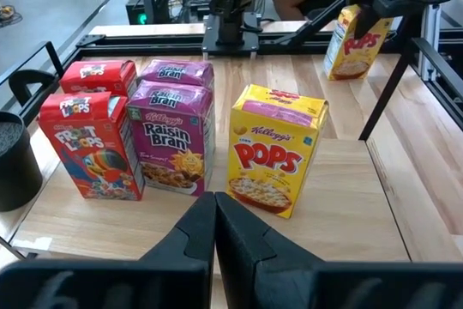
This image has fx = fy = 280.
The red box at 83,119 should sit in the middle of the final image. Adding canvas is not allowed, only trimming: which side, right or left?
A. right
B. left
A.
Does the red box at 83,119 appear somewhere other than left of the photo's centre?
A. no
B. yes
A.
